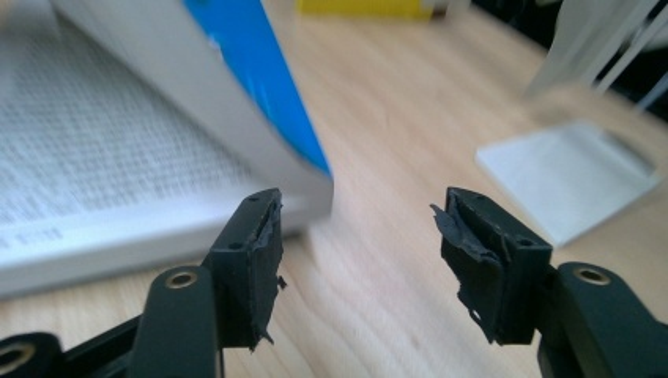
What is the distance between the camera and the spot at x=233, y=167?
A: 3.0 inches
B: 6.3 inches
B

From the camera, how far is the spot at x=125, y=238?
A: 11.9 inches
B: 25.6 inches
C: 5.5 inches
C

How far off is the spot at x=629, y=271 from whoever took this picture?
A: 7.9 inches
B: 2.7 inches
C: 1.5 inches
D: 4.6 inches
A

